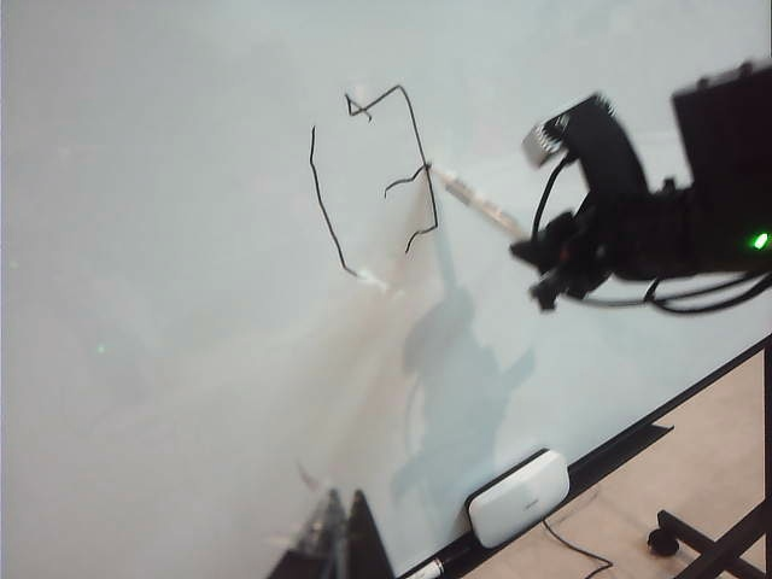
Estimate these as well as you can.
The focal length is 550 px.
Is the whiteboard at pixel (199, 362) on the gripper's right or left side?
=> For the whiteboard at pixel (199, 362), it's left.
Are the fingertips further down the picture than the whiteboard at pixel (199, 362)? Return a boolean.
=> True.
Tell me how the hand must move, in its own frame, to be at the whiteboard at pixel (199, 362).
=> Shift 151 mm left, 184 mm down and 291 mm forward.
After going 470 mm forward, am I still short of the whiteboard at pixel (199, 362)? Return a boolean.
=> False
